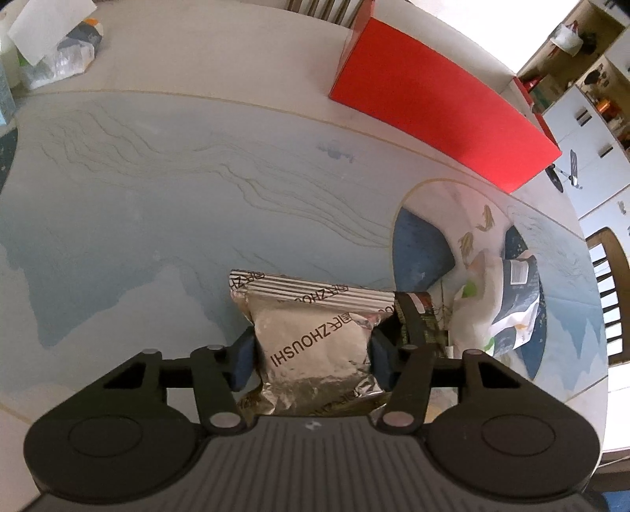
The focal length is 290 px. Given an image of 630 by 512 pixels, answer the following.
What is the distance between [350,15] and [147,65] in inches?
37.42

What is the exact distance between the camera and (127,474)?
37 mm

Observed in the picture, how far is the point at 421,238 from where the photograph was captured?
0.244m

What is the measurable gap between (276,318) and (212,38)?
0.359m

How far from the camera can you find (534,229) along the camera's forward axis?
0.335m

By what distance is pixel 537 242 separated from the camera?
1.074 feet

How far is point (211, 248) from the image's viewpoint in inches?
7.18

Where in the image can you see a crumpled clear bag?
(66, 54)

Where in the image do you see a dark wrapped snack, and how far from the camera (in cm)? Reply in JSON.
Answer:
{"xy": [417, 315], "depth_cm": 16.8}

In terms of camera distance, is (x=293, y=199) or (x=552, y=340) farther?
(x=552, y=340)

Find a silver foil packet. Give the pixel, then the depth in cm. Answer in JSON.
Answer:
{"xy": [315, 338], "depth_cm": 13.1}

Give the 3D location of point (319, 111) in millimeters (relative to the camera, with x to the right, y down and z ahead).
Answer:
(7, -151, 269)

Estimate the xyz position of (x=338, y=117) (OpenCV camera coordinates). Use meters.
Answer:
(0.027, -0.146, 0.273)

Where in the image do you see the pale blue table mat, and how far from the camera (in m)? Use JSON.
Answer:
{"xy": [138, 205], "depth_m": 0.176}

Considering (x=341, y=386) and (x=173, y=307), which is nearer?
(x=341, y=386)

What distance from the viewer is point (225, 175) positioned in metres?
0.207

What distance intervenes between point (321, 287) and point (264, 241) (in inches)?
2.73

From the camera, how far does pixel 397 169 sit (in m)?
0.270

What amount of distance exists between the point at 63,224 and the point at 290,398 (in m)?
0.189

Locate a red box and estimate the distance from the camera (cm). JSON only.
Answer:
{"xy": [433, 106], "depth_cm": 25.7}

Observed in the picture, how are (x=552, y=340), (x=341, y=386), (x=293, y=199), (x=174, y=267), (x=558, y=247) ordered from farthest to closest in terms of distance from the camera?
(x=558, y=247)
(x=552, y=340)
(x=293, y=199)
(x=174, y=267)
(x=341, y=386)

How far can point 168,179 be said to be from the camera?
19.1 centimetres
